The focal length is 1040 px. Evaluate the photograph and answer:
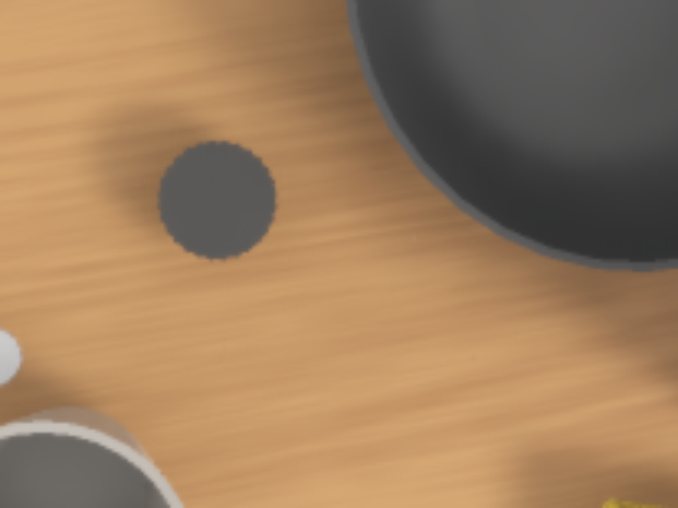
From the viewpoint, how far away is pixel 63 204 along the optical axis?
0.351 m

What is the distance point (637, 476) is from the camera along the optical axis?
0.391 m

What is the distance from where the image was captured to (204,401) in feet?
1.189

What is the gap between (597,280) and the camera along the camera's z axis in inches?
15.14

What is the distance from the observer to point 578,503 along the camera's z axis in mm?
388

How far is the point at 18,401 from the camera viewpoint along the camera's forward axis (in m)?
0.351

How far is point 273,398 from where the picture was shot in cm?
36.7

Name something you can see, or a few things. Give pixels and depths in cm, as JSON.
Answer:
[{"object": "cap", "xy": [217, 201], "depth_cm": 34.2}]

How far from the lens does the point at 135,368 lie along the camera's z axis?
1.174 ft
